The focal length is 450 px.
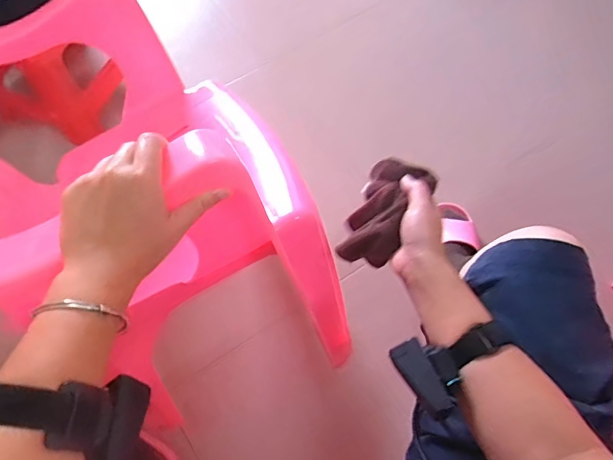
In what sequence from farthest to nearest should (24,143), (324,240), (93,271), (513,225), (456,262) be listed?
(24,143)
(513,225)
(456,262)
(324,240)
(93,271)

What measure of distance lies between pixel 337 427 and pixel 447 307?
448 millimetres

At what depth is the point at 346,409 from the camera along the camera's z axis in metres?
0.78

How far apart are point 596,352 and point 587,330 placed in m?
0.02

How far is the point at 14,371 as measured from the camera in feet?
0.80

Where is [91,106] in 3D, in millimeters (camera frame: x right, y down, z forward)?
(-509, -291, 1042)

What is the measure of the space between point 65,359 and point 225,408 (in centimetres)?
66.2

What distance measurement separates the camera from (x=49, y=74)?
3.270 ft

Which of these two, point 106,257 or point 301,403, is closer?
point 106,257

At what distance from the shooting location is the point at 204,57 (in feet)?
4.35

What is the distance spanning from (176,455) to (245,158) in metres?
0.54

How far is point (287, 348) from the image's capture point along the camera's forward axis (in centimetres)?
87.5

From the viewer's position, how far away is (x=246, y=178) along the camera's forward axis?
1.180 ft

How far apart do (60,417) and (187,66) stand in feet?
4.26

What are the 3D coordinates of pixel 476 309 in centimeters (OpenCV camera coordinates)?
(16.0, 7.6, 42.8)

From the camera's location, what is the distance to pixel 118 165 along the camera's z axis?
31.1cm

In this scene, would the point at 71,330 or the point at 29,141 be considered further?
the point at 29,141

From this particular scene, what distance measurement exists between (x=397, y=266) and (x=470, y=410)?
15.0cm

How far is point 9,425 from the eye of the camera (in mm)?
229

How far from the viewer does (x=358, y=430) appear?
29.78 inches

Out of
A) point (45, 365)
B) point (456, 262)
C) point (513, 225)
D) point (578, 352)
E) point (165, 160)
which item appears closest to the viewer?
point (45, 365)

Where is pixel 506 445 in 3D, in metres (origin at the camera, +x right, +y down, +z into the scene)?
(0.162, 0.175, 0.367)

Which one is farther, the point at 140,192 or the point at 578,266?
the point at 578,266
